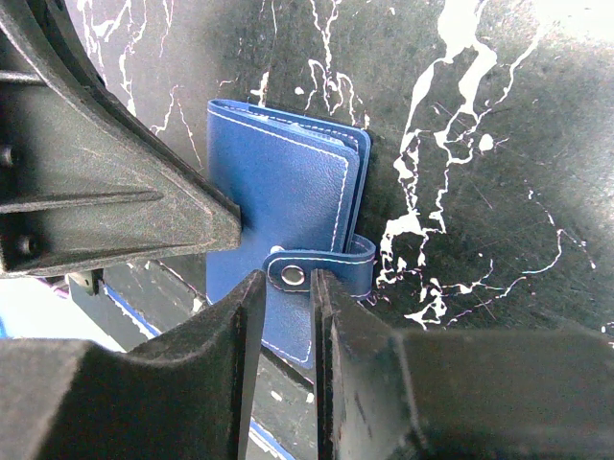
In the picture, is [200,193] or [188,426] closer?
[188,426]

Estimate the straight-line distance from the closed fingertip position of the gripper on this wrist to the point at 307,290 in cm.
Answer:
1.1

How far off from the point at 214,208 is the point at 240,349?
2.75 inches

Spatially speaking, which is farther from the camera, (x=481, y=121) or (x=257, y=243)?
(x=257, y=243)

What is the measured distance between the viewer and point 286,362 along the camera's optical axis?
0.212 m

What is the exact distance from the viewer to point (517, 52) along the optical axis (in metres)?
0.104

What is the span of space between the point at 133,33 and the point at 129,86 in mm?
29

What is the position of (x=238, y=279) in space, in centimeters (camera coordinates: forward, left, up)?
(18.2, 3.3, -2.2)

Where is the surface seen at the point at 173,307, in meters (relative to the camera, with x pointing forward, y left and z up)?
(0.267, 0.096, -0.052)

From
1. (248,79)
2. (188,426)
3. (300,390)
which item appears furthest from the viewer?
(300,390)

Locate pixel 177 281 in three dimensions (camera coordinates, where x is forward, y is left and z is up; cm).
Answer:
(25.2, 8.7, -3.2)

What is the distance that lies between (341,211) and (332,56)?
0.056m

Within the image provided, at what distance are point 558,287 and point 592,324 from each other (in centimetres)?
1.4

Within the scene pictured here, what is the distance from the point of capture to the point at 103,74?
220mm

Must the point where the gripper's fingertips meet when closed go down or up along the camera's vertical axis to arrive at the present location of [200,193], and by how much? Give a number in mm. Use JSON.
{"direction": "up", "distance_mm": 32}

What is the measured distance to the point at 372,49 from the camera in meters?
0.126

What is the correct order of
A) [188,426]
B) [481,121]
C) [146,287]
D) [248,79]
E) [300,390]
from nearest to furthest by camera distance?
1. [188,426]
2. [481,121]
3. [248,79]
4. [300,390]
5. [146,287]

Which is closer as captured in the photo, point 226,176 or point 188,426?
point 188,426

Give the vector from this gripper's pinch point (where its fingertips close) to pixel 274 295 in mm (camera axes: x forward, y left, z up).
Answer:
(16, 6, -10)

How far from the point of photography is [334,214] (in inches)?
5.40

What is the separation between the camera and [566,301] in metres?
0.117

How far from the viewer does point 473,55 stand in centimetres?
11.0

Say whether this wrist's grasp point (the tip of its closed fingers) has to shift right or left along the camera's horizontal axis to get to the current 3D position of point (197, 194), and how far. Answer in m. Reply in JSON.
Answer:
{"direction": "left", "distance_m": 0.033}

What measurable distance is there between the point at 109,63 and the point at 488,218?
0.707 feet

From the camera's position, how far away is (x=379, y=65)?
0.127m

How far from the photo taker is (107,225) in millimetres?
137

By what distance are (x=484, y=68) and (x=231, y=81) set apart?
0.340ft
